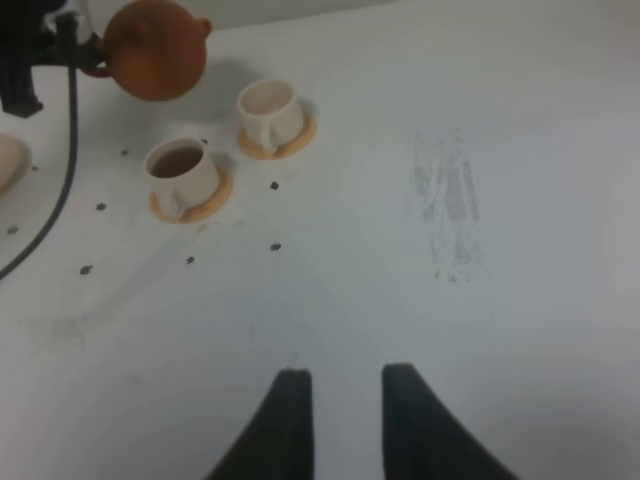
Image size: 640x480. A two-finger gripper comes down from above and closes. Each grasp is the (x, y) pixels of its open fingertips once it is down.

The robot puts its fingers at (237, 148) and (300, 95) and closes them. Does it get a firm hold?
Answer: Yes

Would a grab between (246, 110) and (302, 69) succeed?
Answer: No

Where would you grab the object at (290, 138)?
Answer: [[240, 143], [305, 102]]

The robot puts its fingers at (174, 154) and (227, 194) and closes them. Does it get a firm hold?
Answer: Yes

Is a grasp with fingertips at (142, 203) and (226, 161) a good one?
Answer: Yes

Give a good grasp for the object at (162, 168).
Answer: [[144, 202], [227, 164]]

